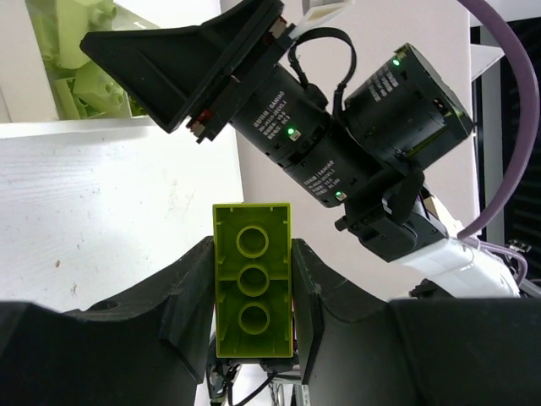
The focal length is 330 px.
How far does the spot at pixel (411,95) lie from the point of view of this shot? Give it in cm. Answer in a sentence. The z-distance from the camera to the spot at pixel (411,95) is 19.2 cm.
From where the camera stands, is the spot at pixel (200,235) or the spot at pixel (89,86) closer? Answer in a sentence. Of the spot at pixel (200,235) and the spot at pixel (89,86), the lower depth value goes to the spot at pixel (89,86).
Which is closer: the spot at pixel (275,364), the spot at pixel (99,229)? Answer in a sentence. Of the spot at pixel (275,364) and the spot at pixel (99,229), the one in front from the camera's view is the spot at pixel (99,229).
